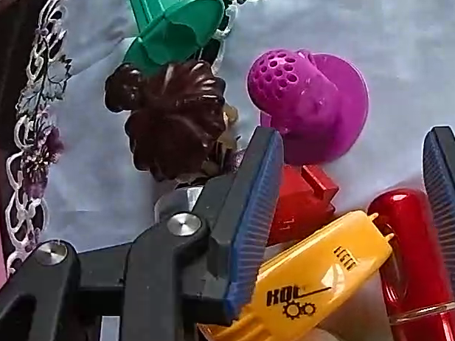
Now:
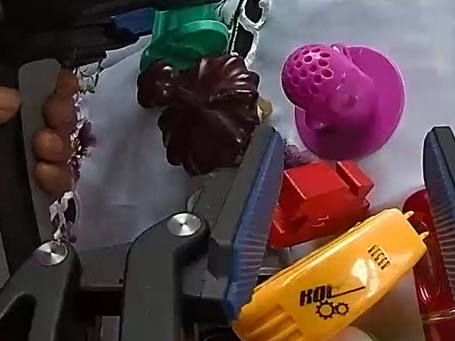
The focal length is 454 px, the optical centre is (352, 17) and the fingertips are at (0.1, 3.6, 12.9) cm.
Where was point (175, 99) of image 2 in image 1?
[143, 104]
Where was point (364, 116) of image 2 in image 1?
[329, 122]
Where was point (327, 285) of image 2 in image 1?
[294, 285]
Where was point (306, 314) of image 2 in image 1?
[273, 315]
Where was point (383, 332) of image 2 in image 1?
[350, 333]
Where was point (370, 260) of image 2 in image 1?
[336, 261]
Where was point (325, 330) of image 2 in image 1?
[293, 331]
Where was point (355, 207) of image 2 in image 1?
[320, 210]
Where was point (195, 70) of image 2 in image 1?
[161, 76]
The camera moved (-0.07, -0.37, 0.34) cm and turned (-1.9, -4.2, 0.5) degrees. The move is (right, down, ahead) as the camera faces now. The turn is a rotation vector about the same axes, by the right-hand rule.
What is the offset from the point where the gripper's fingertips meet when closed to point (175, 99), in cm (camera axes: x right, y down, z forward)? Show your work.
In image 1: (143, 104)
Lens distortion: too large to triangulate
Depth ≈ 20.9 cm
Right of the camera ≈ -8.7 cm
Down from the camera ≈ 4.1 cm
From the fingertips = (right, down, depth) - fingertips = (-8.7, 4.1, 20.9) - (0.1, 3.6, 12.9) = (-8.8, 0.5, 8.0) cm
Between the fingers? no
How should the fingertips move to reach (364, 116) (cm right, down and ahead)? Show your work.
In image 1: (329, 122)
Lens distortion: small
Without the rotation = (329, 122) rotated by (1.9, 4.2, -0.5) degrees = (363, 106)
Disparity in y = 106 - 116 = -10 px
Pixels from centre = 106 - 17 = 89 px
Depth = (focal length × move down - pixels from centre × move ahead) / disparity = (454 × (-0.37) - 89 × 0.34) / (-10) = (-167.98 - 30.26) / (-10) = -198.24 / (-10) = 19.8 cm
Right of the camera = (x - centre x) × depth / focal length = (364 - 352) × 19.8 / 454 = 0.5 cm
Down from the camera = (y - centre y) × depth / focal length = (116 - 17) × 19.8 / 454 = 4.3 cm
From the fingertips = (right, down, depth) - fingertips = (0.5, 4.3, 19.8) - (0.1, 3.6, 12.9) = (0.4, 0.7, 6.9) cm
Between the fingers? no
